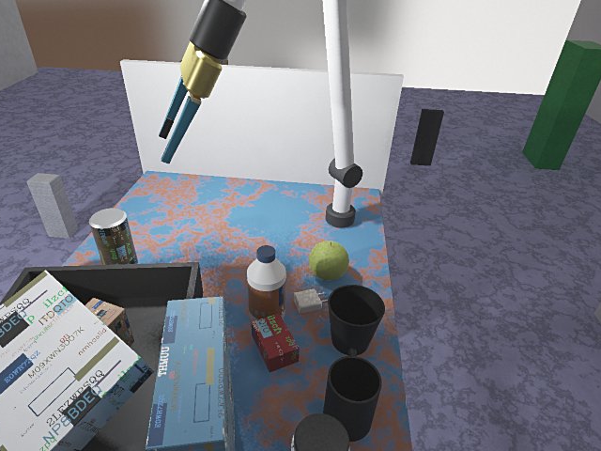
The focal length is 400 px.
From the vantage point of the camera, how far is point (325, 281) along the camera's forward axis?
79.6 centimetres

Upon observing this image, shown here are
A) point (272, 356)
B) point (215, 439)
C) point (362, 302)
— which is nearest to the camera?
point (215, 439)

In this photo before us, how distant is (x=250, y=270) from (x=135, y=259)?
0.286 metres

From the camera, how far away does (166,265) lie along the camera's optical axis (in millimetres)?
702

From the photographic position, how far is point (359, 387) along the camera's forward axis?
22.57 inches

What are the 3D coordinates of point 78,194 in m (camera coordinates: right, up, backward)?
(-1.405, 0.193, -2.486)

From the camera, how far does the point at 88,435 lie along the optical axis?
1.497 ft

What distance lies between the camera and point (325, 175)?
3.607 ft

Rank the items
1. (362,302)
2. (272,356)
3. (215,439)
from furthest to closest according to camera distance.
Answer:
(362,302), (272,356), (215,439)

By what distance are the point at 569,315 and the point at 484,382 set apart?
624 mm

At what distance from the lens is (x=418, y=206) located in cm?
253.3

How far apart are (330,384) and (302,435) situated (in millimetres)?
84

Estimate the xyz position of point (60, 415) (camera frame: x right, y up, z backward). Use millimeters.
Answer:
(-260, -206, -424)

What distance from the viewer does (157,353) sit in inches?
25.03

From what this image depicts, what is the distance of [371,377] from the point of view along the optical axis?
0.542 metres

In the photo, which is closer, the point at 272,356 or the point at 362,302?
the point at 272,356

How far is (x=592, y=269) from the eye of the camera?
209.7 centimetres

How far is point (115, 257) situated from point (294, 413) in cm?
44.2

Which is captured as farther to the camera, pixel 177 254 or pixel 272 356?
pixel 177 254

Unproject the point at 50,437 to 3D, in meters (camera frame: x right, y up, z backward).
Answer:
(-0.263, -0.223, -0.412)

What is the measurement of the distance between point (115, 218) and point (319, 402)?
48.2 cm

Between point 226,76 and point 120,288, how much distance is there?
1.842ft
